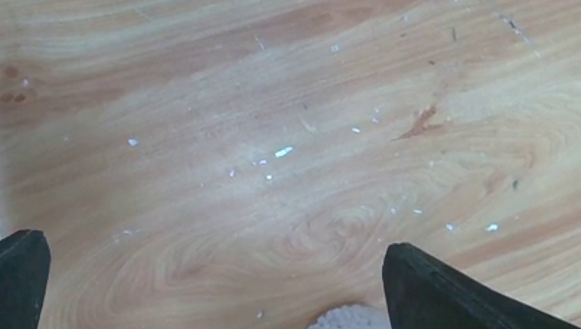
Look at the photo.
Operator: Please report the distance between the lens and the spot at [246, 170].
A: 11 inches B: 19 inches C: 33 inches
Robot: A
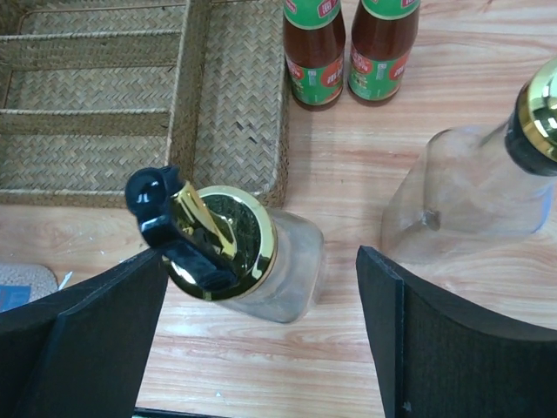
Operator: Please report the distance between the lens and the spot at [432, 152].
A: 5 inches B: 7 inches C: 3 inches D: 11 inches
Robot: B
